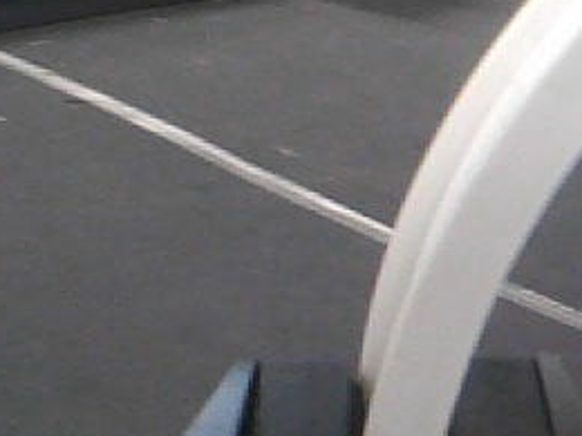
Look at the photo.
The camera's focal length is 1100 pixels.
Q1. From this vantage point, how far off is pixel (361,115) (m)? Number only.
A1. 1.28

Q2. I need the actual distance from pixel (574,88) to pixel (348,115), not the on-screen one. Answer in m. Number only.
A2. 1.19

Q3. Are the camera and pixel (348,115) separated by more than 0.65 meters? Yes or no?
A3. Yes

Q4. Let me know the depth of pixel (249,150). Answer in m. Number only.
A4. 1.13

